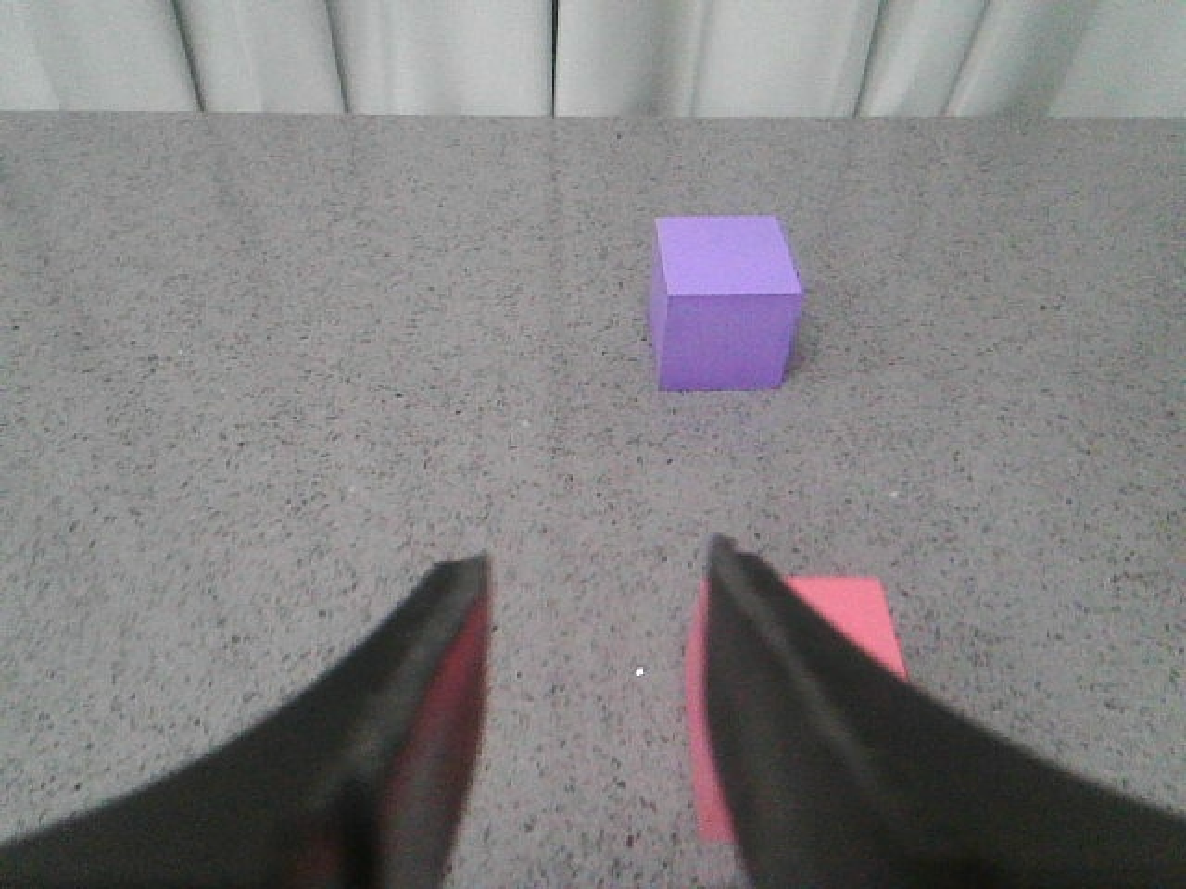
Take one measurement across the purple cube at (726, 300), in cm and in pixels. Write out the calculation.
True span ~ 8.3 cm
Endpoints: (726, 217), (726, 388)
Span in the image = 388 - 217 = 171 px
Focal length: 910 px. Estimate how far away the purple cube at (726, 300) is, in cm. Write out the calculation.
Distance = focal length * true span / span in the image = 910 * 8.3 / 171 = 44.2 cm
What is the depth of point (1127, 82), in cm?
65.3
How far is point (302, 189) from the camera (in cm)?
56.7
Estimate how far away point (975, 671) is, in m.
0.346
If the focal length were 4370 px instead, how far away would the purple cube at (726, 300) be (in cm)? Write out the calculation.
Distance = focal length * true span / span in the image = 4370 * 8.3 / 171 = 212.1 cm
